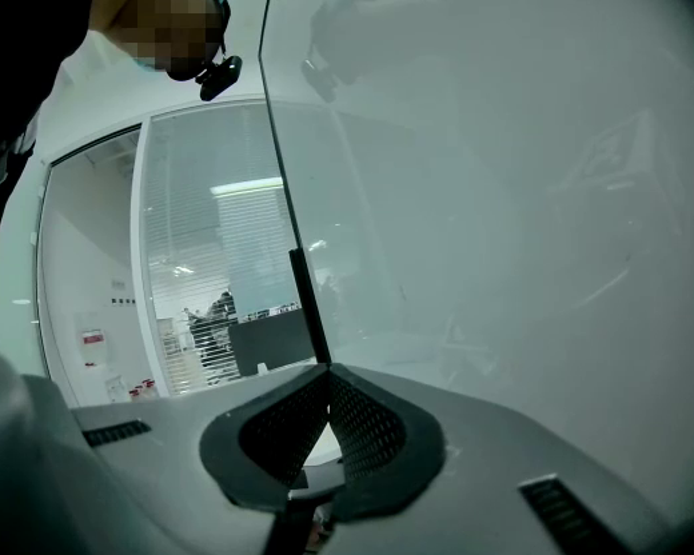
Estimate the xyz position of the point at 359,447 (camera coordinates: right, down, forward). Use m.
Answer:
(0.007, 0.077, 0.077)

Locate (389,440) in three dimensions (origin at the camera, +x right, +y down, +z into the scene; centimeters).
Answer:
(1.6, 6.0, 6.3)

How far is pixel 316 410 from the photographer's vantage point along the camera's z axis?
0.297ft

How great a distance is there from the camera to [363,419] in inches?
3.02

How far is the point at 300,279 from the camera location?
0.318m

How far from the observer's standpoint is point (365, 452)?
2.87 inches

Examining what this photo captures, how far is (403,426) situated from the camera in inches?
2.30

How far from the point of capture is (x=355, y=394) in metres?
0.082

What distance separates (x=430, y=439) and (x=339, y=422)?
5.5 centimetres

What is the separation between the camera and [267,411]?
64 mm

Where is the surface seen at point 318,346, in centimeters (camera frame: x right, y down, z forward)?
(-4.4, 10.9, 30.9)

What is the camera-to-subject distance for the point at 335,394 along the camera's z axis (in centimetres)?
9.5

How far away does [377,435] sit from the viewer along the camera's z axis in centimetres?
6.9
